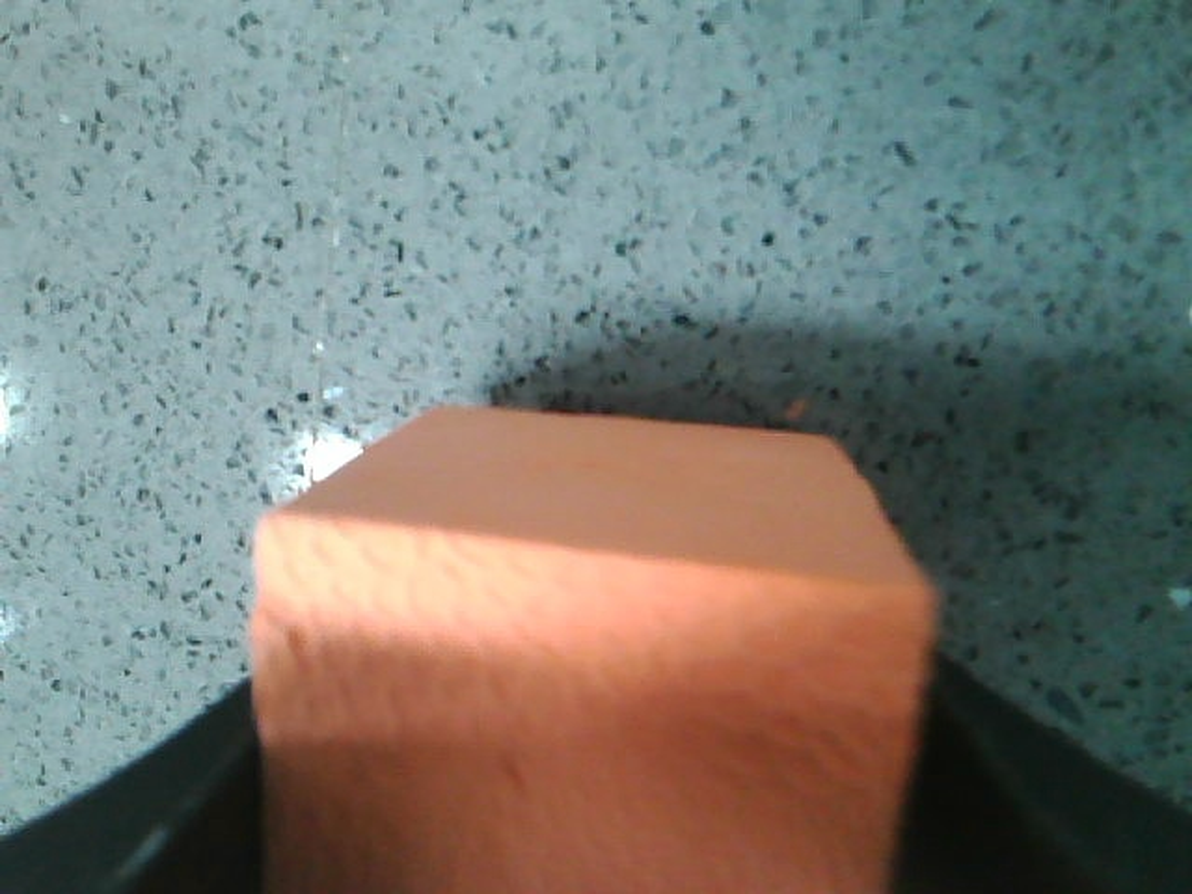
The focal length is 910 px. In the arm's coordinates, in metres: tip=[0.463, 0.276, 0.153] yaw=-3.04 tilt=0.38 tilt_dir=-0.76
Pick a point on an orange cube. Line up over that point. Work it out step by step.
Orange cube: at (587, 634)
Where the gripper would land: (613, 677)
Gap right in the picture: about 0.006 m (as if seen from straight overhead; perspective puts the point's pixel left of the landing spot)
Gap up in the picture: about 0.015 m
Picture right, in the arm's axes = (cos(yaw), sin(yaw)) = (cos(-3.04), sin(-3.04)) = (-0.995, -0.101)
Picture up, in the arm's axes = (-sin(yaw), cos(yaw)) = (0.101, -0.995)
Move = gap right * picture right + gap up * picture up = 0.006 * (-0.995, -0.101) + 0.015 * (0.101, -0.995) = (-0.004, -0.016) m
Target = tip + move = (0.463, 0.276) + (-0.004, -0.016) = (0.459, 0.260) m
Distance to move = sqrt((-0.004)^2 + (-0.016)^2) = 0.016 m
Lined up to begin with (within 0.02 m)? 0.016 < 0.02, so yes
